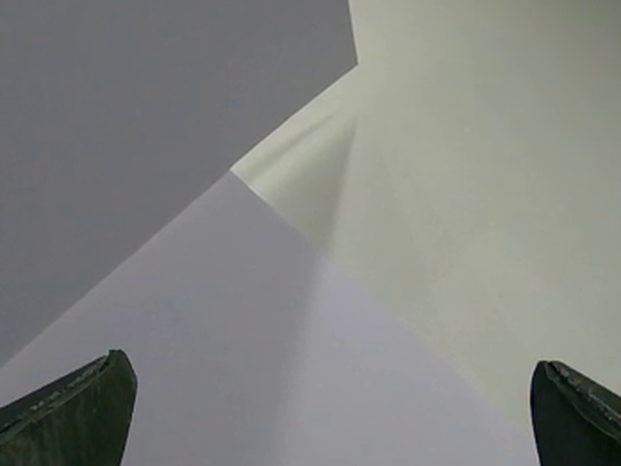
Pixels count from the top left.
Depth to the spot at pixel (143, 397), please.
110.8 centimetres
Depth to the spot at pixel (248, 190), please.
128.0 centimetres
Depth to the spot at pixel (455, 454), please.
101.5 centimetres
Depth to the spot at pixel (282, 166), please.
135.3 centimetres
